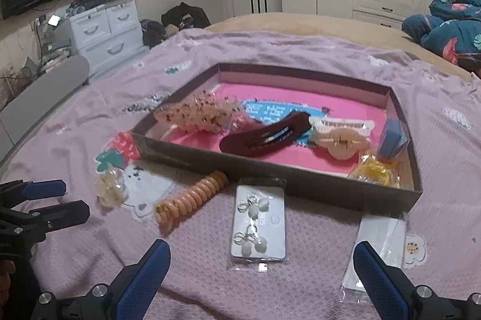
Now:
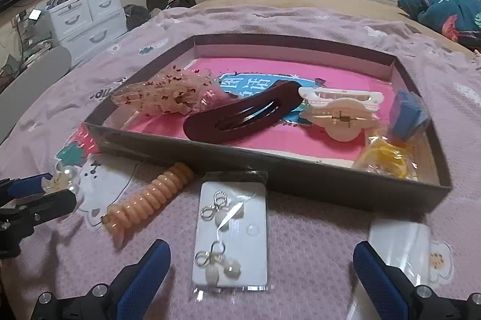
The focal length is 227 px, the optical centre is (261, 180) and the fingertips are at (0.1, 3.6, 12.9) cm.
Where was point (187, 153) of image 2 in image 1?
[223, 163]
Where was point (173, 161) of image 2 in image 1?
[212, 169]
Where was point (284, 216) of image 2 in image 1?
[297, 211]
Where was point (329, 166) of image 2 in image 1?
[331, 176]
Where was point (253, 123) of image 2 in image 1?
[273, 144]
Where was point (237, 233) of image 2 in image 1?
[264, 222]
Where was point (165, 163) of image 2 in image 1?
[202, 171]
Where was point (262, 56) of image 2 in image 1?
[277, 85]
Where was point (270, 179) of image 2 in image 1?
[287, 184]
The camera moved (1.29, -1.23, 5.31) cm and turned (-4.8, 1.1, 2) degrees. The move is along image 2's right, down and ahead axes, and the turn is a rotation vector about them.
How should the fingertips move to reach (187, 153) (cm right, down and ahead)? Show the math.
In image 1: (223, 163)
Lens distortion: too large to triangulate
Depth ≈ 14.1 cm
Right of the camera ≈ -4.8 cm
Down from the camera ≈ -1.8 cm
From the fingertips = (right, down, depth) - fingertips = (-4.8, -1.8, 14.1) - (0.1, 3.6, 12.9) = (-4.9, -5.4, 1.2) cm
Would closing now pinch that exact spot? no
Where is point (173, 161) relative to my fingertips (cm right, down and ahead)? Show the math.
In image 1: (212, 169)
Lens distortion: too large to triangulate
Depth ≈ 15.5 cm
Right of the camera ≈ -6.4 cm
Down from the camera ≈ -1.4 cm
From the fingertips = (right, down, depth) - fingertips = (-6.4, -1.4, 15.5) - (0.1, 3.6, 12.9) = (-6.5, -5.0, 2.6) cm
Would closing now pinch that exact spot? no
